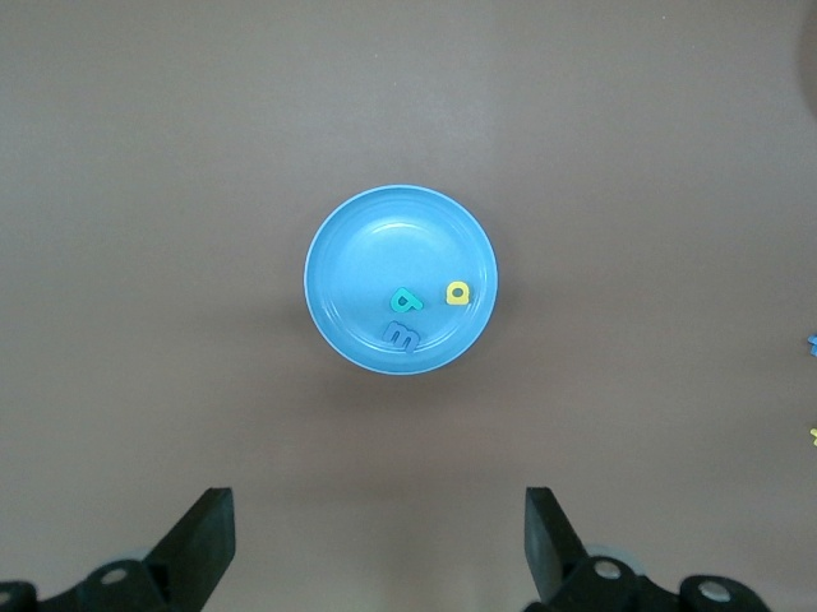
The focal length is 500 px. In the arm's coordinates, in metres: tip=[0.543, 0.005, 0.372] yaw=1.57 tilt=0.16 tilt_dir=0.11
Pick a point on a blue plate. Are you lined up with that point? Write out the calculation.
Blue plate: pixel (401, 281)
Going straight down, the gripper lands at: (396, 283)
Offset right in the picture ≈ 0.006 m
Offset up in the picture ≈ 0.002 m
Picture right, in the arm's axes = (cos(yaw), sin(yaw)) = (cos(1.57), sin(1.57)) = (0.001, 1.000)
Picture up, in the arm's axes = (-sin(yaw), cos(yaw)) = (-1.000, 0.001)
Move = offset right × picture right + offset up × picture up = 0.006 × (0.001, 1.000) + 0.002 × (-1.000, 0.001) = (-0.002, 0.006) m
New position = tip + move = (0.543, 0.005) + (-0.002, 0.006) = (0.541, 0.011) m
Distance to move = √((-0.002)² + 0.006²) = 0.006 m
Lined up (within 0.02 m)? 0.006 < 0.02, so yes
